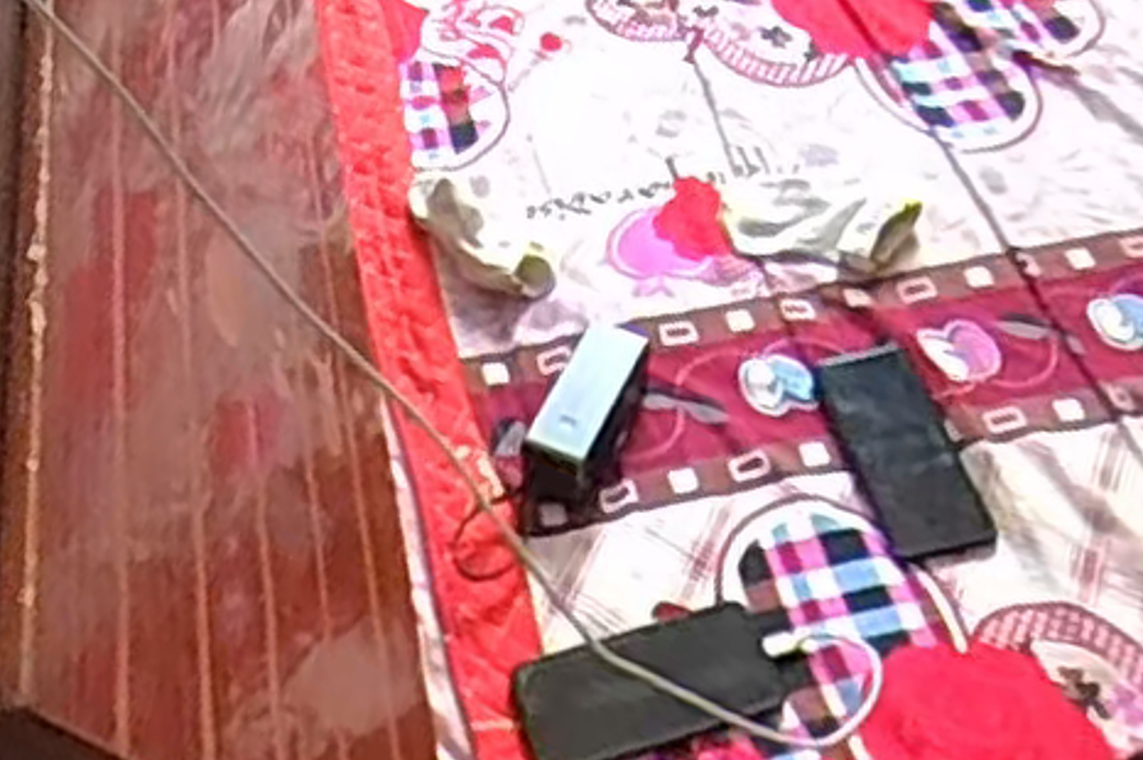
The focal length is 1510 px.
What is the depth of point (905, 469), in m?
1.094
